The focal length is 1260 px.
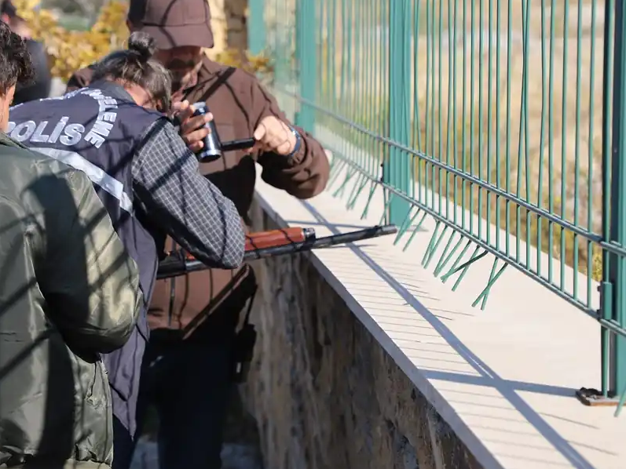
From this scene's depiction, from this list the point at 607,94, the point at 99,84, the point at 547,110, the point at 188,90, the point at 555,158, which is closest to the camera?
the point at 607,94

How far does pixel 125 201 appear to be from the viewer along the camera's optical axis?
9.52ft

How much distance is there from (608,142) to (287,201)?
9.41ft

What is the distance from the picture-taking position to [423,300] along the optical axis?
3.06 m

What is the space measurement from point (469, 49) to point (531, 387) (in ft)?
3.66

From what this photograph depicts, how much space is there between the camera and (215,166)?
3.82 m

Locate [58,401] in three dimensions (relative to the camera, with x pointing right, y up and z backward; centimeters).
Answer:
(-47, -31, -233)

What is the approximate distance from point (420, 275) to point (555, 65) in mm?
4547

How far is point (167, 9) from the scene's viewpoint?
3909 millimetres

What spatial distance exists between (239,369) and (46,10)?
15.8 ft

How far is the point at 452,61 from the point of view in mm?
3258

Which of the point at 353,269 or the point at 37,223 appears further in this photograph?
the point at 353,269

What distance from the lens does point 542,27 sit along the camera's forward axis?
2.59 meters

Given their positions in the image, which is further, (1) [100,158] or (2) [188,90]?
(2) [188,90]

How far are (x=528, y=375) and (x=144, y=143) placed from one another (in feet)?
3.35

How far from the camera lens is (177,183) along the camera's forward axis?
2872 mm

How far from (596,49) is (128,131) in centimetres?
140

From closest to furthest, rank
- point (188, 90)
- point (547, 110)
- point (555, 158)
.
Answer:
point (547, 110)
point (188, 90)
point (555, 158)

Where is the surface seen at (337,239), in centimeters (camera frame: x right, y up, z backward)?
(7, -2, -378)

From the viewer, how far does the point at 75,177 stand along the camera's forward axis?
2.29 meters

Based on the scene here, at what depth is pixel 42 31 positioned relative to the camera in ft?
24.6

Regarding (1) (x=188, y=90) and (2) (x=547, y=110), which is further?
(1) (x=188, y=90)

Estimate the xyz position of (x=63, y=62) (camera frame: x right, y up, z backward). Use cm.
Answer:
(-145, 100, -721)
